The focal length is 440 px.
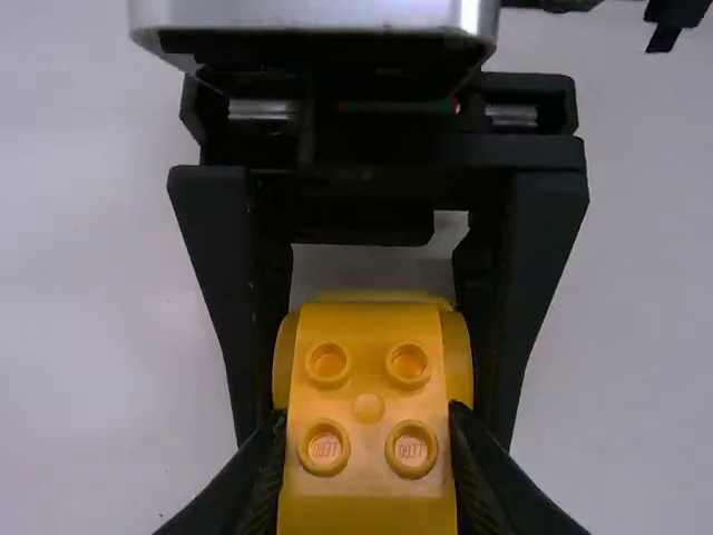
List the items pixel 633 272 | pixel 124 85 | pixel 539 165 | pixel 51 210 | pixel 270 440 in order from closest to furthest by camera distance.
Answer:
pixel 270 440 < pixel 539 165 < pixel 633 272 < pixel 51 210 < pixel 124 85

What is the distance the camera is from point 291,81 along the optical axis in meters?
0.090

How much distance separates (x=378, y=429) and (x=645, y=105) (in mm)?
228

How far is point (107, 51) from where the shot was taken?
26.6 centimetres

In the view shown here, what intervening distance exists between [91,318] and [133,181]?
72mm

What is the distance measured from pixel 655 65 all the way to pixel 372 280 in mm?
209

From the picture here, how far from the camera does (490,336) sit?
0.105 metres

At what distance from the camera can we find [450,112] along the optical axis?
0.099 meters

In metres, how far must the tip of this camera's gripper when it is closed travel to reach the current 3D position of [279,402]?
0.021

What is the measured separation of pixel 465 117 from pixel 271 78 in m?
0.044

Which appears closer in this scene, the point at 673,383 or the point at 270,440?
the point at 270,440

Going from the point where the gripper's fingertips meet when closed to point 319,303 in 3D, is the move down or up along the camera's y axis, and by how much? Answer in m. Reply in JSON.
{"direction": "up", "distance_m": 0.027}

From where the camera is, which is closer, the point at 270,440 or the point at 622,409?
the point at 270,440

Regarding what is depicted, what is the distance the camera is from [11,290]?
17.2 centimetres

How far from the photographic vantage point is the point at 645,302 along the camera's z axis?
15.9cm

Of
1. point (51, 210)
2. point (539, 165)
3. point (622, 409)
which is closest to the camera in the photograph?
point (539, 165)

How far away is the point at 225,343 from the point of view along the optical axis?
104mm

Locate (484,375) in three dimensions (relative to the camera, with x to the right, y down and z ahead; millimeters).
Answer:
(29, 26, 107)

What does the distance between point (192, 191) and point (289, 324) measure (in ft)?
0.124

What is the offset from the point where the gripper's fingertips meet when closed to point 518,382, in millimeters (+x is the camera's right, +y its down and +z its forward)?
(37, -7, 10)

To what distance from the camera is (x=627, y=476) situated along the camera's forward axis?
12.8 cm

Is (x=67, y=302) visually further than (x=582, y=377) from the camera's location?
Yes

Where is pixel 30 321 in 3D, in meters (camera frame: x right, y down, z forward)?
(-0.128, 0.019, 0.164)

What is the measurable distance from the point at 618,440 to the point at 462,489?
3.40 inches

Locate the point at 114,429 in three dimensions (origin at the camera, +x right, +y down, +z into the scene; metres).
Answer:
(-0.083, 0.052, 0.141)

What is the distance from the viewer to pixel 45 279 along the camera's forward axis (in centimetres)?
17.5

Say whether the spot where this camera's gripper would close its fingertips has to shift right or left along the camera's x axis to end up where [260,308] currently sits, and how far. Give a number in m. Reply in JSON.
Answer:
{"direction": "left", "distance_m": 0.026}
